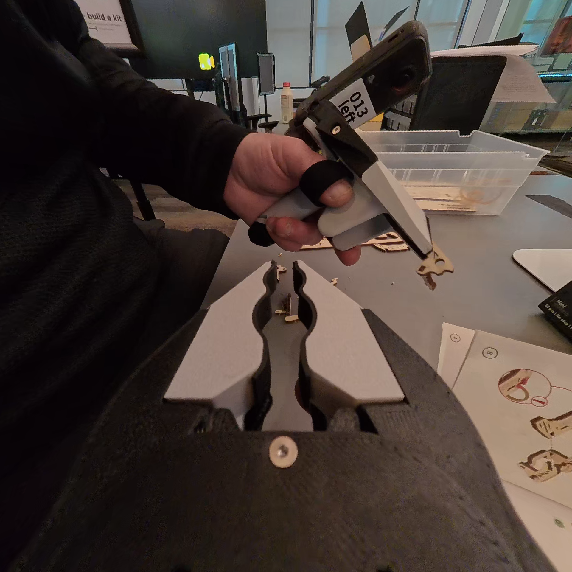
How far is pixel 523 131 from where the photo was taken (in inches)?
150.21

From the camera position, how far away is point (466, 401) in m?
0.137

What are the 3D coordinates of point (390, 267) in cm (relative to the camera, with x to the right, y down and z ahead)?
(13.6, -2.5, 31.3)

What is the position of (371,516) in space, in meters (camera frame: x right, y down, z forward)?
(0.015, 0.040, 0.041)

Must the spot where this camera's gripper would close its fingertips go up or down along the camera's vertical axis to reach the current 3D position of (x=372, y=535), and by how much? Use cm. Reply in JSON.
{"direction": "down", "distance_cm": 5.6}

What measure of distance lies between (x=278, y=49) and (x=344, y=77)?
198.38 inches

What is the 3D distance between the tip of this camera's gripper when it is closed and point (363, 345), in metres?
0.084

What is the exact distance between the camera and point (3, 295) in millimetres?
128

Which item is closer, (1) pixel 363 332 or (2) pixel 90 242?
(1) pixel 363 332

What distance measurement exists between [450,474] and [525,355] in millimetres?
113

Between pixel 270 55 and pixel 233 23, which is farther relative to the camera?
pixel 233 23

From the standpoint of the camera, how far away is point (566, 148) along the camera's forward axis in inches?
128.96

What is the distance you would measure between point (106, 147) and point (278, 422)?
0.296 meters

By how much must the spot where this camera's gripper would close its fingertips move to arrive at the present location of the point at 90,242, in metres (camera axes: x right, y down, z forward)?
(-0.144, -0.017, 0.023)

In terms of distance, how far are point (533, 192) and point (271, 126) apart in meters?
1.864

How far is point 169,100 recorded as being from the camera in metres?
0.218

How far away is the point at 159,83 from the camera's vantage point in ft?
11.856

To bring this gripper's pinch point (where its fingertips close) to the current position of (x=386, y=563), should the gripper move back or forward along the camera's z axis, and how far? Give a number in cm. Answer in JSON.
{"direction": "back", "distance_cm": 11.5}

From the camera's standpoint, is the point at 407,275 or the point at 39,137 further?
the point at 407,275

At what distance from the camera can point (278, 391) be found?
0.620ft

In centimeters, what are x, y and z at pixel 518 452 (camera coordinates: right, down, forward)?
(13.0, 9.3, 13.4)

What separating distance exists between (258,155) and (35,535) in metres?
0.291

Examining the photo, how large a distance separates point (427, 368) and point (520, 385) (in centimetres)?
10.0

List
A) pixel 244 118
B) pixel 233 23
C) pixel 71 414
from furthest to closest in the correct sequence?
pixel 233 23 → pixel 244 118 → pixel 71 414

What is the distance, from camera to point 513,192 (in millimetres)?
393

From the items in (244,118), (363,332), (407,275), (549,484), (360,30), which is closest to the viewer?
(363,332)

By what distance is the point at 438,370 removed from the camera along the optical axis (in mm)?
170
